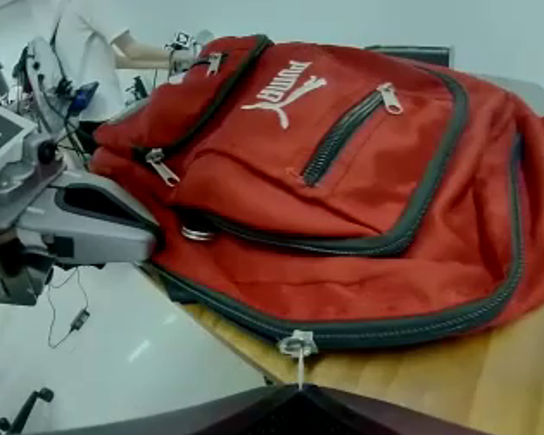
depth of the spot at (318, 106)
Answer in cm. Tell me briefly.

Estimated at 18.4 centimetres.

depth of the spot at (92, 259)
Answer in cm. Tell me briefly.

Estimated at 17.4 centimetres.

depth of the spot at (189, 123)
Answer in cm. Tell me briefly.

Estimated at 23.7 centimetres.

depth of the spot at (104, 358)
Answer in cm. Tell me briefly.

Estimated at 135.8 centimetres.

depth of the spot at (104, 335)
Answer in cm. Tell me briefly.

Estimated at 148.9 centimetres.

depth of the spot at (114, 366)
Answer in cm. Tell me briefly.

Estimated at 129.3 centimetres.

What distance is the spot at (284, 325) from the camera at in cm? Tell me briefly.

12.3 centimetres from the camera.

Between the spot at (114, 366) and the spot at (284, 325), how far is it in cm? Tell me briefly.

171.2 centimetres

